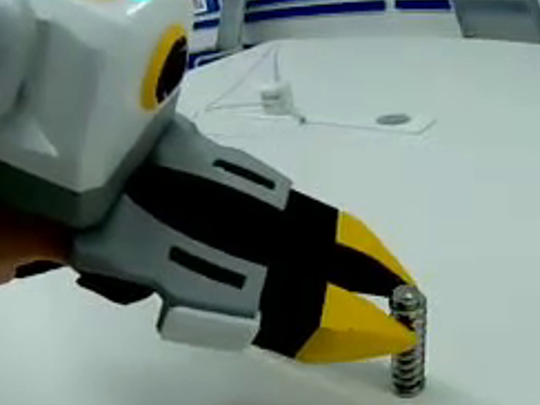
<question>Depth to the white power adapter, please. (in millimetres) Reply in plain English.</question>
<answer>594mm or so.</answer>
